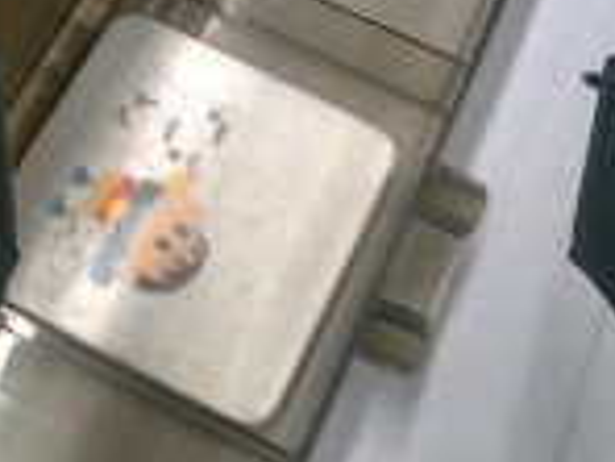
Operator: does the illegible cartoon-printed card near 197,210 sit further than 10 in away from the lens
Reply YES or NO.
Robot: NO
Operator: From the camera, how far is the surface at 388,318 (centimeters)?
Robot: 14.1 cm
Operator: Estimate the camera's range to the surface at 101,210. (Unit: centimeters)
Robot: 15.2 cm
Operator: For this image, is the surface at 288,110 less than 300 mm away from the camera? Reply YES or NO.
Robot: YES
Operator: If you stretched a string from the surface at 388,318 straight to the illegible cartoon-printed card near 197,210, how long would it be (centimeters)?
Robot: 3.7 cm
